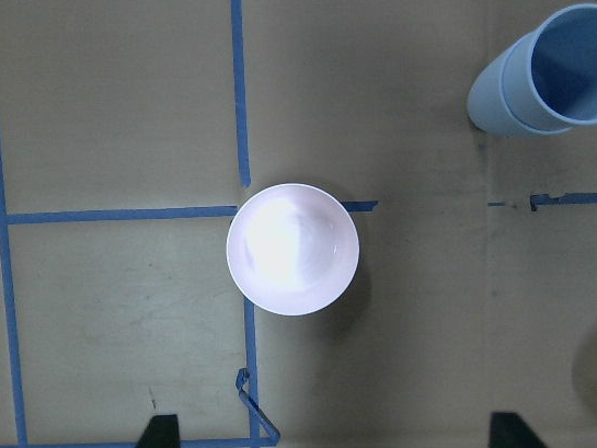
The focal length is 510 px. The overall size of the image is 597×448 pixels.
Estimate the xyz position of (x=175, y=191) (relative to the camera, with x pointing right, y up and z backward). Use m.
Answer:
(-0.119, 0.032, -0.495)

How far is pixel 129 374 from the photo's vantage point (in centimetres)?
51.1

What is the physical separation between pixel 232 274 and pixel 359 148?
0.171 metres

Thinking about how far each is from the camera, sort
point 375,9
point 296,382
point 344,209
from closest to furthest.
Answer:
1. point 344,209
2. point 375,9
3. point 296,382

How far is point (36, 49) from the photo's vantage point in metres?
0.483

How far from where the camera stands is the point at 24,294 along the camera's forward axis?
504 millimetres

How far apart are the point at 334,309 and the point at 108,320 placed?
0.226 m

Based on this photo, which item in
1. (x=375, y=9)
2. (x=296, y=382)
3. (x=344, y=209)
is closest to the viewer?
(x=344, y=209)

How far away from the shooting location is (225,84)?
0.485 m

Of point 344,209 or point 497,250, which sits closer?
point 344,209

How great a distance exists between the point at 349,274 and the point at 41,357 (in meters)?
0.324

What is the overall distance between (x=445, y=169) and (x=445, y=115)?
5.1 centimetres

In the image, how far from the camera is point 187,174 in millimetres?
493

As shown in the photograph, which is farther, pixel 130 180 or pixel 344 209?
pixel 130 180

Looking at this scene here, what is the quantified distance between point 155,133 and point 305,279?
0.203 meters

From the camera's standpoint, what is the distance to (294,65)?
48.3 cm

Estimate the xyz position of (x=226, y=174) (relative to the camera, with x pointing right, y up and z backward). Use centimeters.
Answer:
(-7.0, 4.8, -49.3)

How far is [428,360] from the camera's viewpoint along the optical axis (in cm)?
50.9

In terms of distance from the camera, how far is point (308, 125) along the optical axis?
1.603ft

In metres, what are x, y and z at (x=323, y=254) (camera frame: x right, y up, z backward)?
(0.024, -0.030, -0.491)

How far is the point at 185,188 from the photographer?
494mm

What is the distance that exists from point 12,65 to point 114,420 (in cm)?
36.3

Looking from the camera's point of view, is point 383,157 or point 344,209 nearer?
point 344,209
